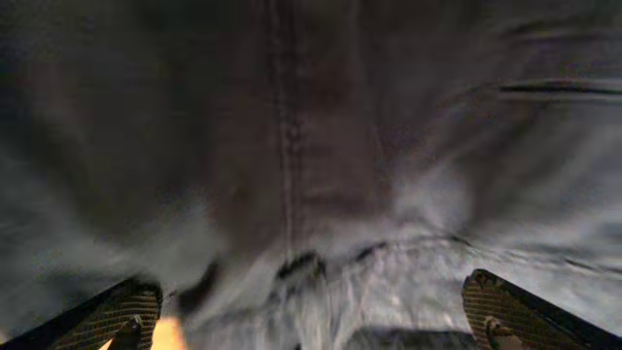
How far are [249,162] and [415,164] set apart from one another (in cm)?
5.3

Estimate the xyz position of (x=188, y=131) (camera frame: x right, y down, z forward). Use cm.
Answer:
(-3.6, -1.2, 9.0)

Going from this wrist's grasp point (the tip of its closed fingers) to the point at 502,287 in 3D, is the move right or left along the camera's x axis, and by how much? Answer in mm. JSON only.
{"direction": "right", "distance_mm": 50}

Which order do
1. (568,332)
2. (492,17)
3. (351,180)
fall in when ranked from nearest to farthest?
(568,332)
(492,17)
(351,180)

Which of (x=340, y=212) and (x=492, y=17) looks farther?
(x=340, y=212)

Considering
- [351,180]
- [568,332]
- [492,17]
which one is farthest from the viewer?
[351,180]

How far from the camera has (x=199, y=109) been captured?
0.284 feet

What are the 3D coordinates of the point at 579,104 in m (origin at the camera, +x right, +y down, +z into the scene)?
(0.082, -0.022, 0.096)

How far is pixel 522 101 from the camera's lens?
9.4 centimetres

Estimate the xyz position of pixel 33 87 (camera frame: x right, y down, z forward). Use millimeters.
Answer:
(-71, -22, 80)

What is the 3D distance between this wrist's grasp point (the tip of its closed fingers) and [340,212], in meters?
0.027

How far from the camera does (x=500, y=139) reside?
0.329 feet

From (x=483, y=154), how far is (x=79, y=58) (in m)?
0.119

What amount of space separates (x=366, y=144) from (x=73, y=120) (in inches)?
3.26

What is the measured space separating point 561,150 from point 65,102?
0.490 feet

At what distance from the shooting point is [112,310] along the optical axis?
2.82 inches

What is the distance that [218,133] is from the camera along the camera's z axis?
0.297 ft

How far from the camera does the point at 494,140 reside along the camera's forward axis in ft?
0.329

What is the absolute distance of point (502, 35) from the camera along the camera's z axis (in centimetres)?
8.5

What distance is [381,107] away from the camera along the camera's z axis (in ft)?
0.301

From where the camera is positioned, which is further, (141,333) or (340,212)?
(340,212)

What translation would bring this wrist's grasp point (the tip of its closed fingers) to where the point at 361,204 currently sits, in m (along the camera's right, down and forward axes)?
(0.017, -0.024, 0.013)

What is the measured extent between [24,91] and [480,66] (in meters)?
0.122

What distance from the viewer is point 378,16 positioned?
0.079 m

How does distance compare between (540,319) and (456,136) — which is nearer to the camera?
(540,319)
